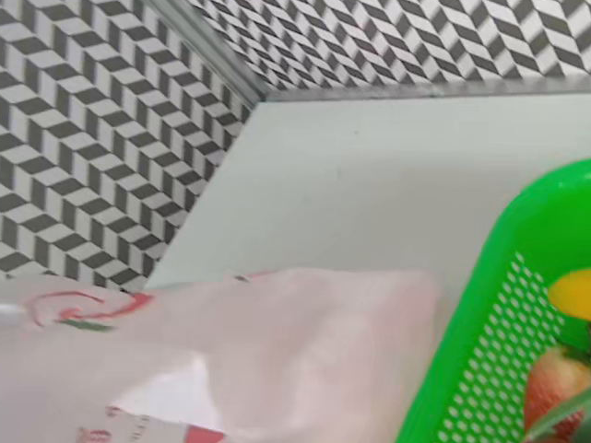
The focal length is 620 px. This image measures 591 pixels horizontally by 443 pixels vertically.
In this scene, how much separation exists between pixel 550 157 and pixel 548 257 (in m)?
0.160

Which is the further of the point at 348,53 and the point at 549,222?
the point at 348,53

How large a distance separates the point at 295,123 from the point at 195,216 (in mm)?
175

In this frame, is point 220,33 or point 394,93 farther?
point 220,33

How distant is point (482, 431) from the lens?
369 millimetres

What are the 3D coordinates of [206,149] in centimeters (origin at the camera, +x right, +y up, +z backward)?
(-11.6, 9.8, -94.0)

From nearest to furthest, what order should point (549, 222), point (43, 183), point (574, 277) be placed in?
point (574, 277) < point (549, 222) < point (43, 183)

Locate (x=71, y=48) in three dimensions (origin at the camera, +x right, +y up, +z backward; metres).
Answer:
(-0.260, 0.199, -0.818)

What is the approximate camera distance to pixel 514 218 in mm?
383

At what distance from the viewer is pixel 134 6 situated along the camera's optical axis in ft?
2.804

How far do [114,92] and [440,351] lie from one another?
0.620 metres

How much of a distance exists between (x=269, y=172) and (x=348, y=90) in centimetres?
14.1

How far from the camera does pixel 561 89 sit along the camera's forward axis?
55.8 centimetres

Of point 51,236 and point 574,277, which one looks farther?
point 51,236

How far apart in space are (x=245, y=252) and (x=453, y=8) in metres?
0.348

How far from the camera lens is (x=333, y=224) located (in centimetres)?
66.4

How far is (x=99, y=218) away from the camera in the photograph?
86.2 cm

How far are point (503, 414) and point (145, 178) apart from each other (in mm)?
629

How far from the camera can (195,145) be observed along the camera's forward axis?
927 millimetres

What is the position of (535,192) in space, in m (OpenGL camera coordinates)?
(0.157, 0.017, -0.380)

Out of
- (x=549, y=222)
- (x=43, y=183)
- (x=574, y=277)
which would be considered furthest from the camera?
(x=43, y=183)

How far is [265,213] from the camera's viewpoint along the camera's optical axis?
0.761 metres

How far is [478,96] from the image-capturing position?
2.034 ft
